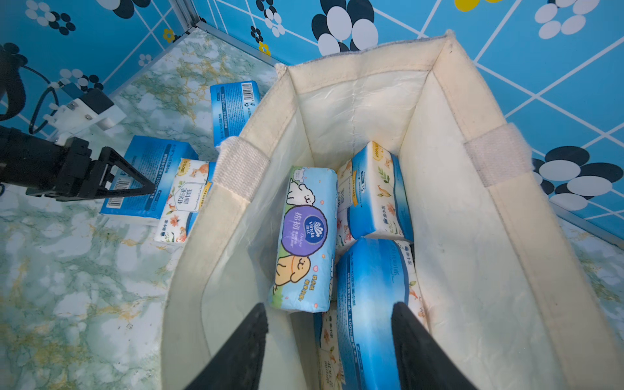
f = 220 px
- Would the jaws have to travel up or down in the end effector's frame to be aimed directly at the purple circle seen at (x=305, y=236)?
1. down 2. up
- 1. down
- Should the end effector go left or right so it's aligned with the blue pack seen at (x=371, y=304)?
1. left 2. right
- 2. right
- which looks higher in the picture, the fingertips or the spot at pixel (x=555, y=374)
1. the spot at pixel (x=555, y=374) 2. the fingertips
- 2. the fingertips
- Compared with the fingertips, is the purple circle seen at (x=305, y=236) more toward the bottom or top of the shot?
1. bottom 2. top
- 2. top
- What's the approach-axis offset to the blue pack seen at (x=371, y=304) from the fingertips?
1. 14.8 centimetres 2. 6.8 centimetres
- 2. 6.8 centimetres
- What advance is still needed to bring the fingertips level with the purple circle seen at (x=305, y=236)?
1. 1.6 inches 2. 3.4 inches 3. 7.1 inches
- 2. 3.4 inches
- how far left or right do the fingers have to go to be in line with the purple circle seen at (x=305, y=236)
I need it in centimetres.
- 1.7 centimetres to the left
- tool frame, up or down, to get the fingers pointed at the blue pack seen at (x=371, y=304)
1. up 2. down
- 2. down
